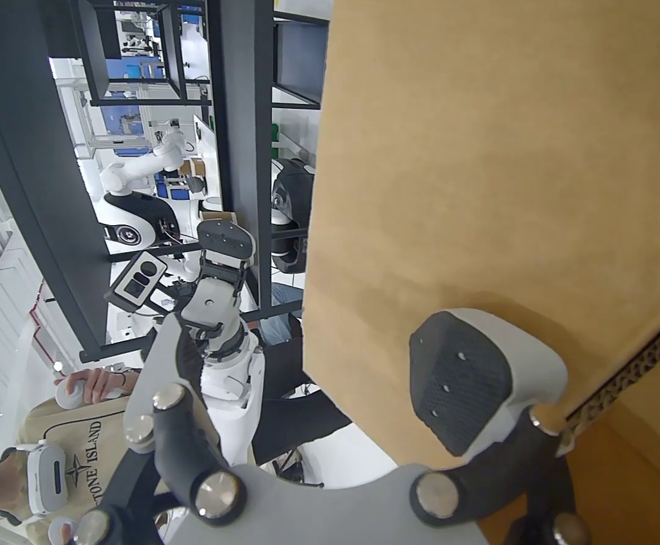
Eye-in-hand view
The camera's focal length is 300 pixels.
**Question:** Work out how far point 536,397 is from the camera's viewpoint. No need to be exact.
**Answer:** About 0.08 m.

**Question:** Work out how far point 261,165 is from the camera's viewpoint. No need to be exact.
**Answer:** About 0.50 m.

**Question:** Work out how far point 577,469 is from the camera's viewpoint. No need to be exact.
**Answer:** About 0.16 m.

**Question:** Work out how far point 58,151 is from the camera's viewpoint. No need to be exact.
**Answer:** About 0.55 m.

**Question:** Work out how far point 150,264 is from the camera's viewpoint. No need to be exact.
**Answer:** About 0.34 m.

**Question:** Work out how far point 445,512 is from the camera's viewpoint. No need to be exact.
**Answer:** About 0.05 m.

